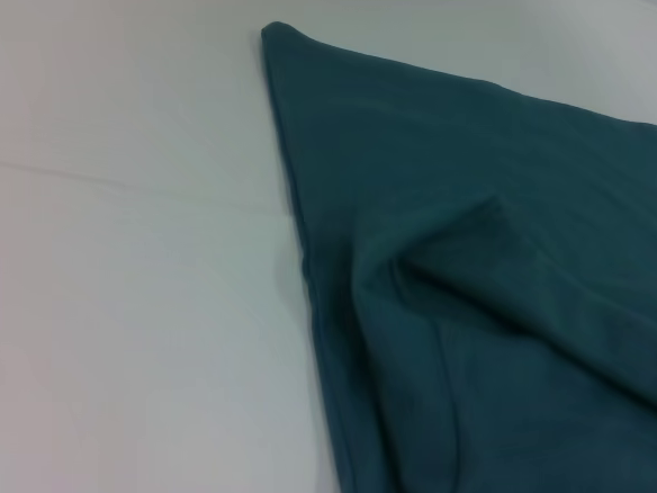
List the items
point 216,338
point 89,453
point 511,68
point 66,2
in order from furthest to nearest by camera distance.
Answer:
point 511,68 > point 66,2 > point 216,338 > point 89,453

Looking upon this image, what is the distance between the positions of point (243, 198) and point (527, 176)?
7.81 inches

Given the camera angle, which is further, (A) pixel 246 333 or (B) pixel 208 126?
(B) pixel 208 126

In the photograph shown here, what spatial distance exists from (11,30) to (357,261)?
22.6 cm

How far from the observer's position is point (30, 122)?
31.8cm

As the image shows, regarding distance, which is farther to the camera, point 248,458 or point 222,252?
point 222,252

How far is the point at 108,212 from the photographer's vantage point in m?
0.291

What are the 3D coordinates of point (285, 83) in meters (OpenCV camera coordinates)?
(-0.026, -0.099, 0.419)

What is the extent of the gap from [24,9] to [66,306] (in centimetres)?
22.3

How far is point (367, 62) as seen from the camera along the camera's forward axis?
478 mm

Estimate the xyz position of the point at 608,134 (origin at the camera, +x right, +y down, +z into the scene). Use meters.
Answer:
(0.212, -0.085, 0.523)

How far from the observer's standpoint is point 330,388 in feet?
0.838

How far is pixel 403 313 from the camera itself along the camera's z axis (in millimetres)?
298

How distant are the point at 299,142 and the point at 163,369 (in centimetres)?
17.3

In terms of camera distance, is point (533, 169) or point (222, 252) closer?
point (222, 252)

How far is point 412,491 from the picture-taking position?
0.233 m

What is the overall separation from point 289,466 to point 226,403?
0.031 meters

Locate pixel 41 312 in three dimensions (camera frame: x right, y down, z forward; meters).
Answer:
(-0.101, 0.023, 0.243)

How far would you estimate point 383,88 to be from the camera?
45.8 cm

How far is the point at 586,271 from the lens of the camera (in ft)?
1.228

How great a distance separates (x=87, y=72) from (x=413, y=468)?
0.856 feet

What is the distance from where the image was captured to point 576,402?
0.294m

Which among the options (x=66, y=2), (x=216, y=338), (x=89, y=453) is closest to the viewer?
(x=89, y=453)
